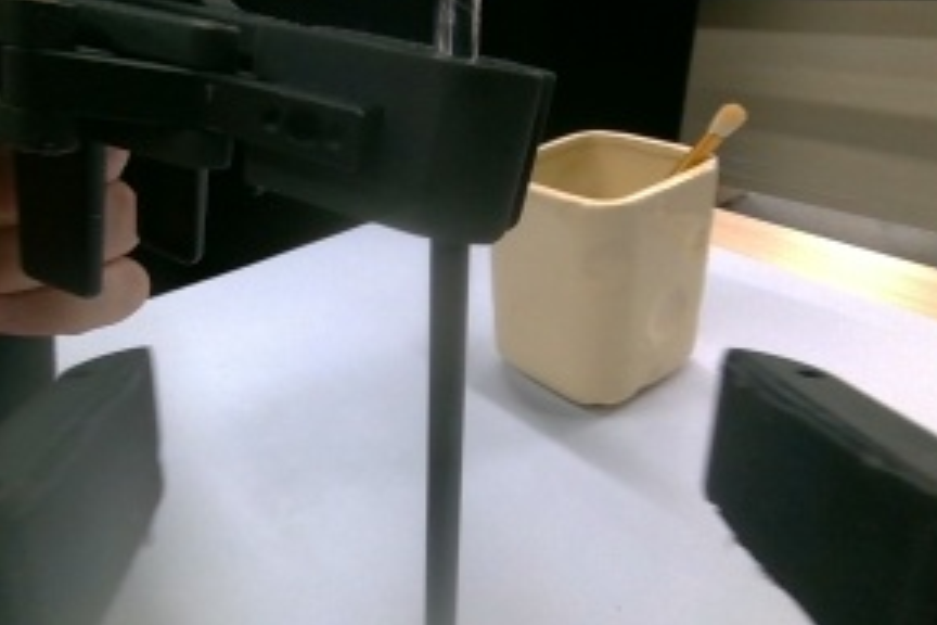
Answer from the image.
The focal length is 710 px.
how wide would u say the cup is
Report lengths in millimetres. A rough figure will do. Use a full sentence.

For the cup, the width is 100 millimeters.

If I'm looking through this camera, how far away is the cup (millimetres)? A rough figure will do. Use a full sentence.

The camera sees the cup at a depth of 297 millimeters.

